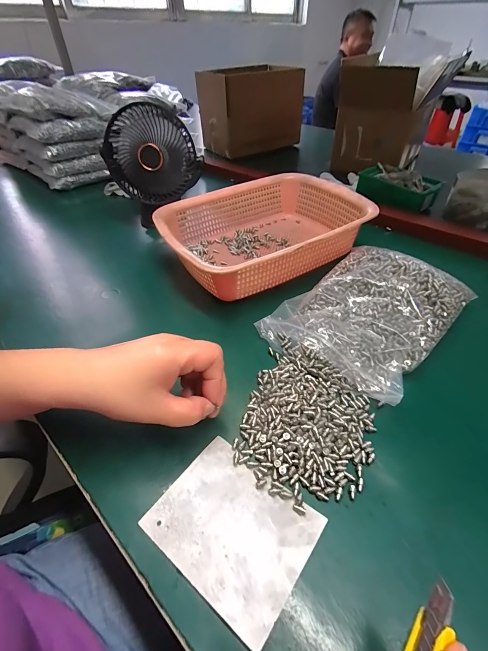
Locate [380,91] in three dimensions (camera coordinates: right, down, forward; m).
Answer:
(0.292, -0.500, 0.659)

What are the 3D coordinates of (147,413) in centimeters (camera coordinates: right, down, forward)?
(-7.1, 6.5, 22.8)

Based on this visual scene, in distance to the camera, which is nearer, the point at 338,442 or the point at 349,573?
the point at 349,573

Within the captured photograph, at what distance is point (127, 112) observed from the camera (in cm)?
48.7

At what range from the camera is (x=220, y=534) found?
222mm

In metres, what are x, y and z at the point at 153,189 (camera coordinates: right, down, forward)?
(-0.169, -0.255, 0.577)

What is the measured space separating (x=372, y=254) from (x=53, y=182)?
712mm

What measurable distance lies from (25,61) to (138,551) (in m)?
1.491

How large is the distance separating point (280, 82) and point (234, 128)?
0.556 ft

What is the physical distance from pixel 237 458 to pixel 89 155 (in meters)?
0.797

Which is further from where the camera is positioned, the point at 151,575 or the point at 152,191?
the point at 152,191

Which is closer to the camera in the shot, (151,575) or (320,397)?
(151,575)

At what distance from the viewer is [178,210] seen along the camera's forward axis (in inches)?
19.35

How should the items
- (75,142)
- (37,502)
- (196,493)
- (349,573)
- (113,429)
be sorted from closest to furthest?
1. (349,573)
2. (196,493)
3. (113,429)
4. (37,502)
5. (75,142)

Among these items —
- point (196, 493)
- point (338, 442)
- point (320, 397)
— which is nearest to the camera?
point (196, 493)

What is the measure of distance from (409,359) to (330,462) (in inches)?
5.65

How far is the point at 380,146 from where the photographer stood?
78.2 centimetres

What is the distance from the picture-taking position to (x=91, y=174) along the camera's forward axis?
75.4cm

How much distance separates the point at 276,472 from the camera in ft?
0.835

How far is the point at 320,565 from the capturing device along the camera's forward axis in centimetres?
21.1

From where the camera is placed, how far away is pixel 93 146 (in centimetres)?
73.1

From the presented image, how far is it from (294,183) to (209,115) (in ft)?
1.916

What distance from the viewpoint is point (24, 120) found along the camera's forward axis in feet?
2.243
